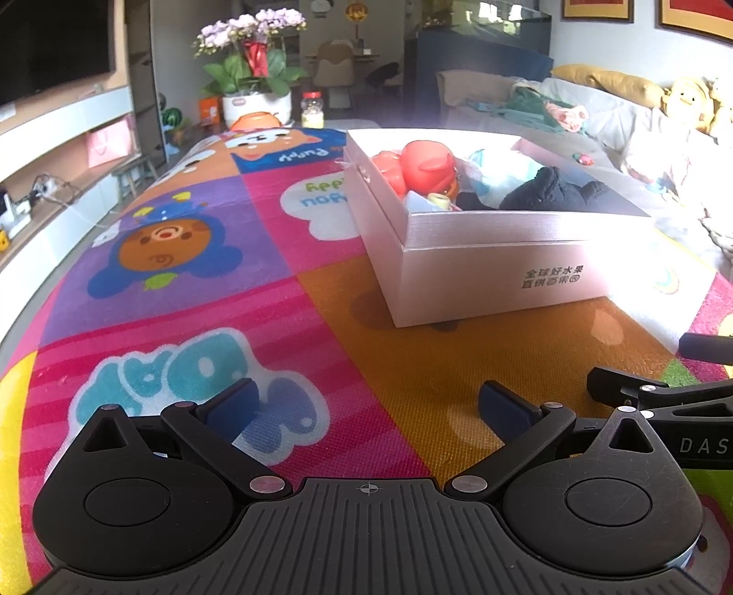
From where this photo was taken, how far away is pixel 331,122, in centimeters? 122.1 centimeters
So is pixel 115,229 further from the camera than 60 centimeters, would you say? Nope
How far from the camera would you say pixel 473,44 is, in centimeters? 160.6 centimeters
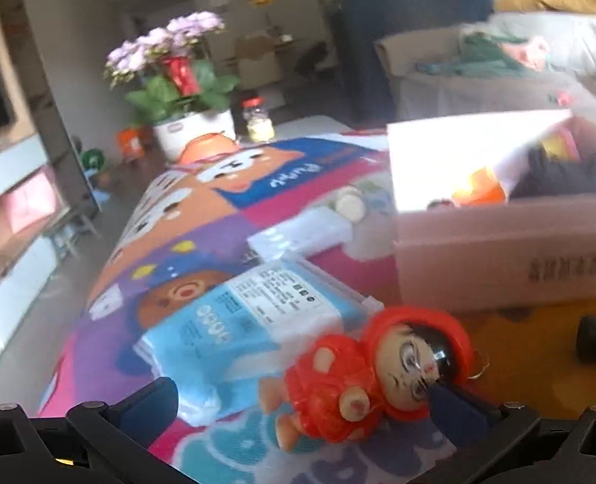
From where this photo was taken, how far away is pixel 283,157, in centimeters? 51.7 centimeters
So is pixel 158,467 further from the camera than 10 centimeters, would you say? Nope
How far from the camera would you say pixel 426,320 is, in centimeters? 15.8 centimeters
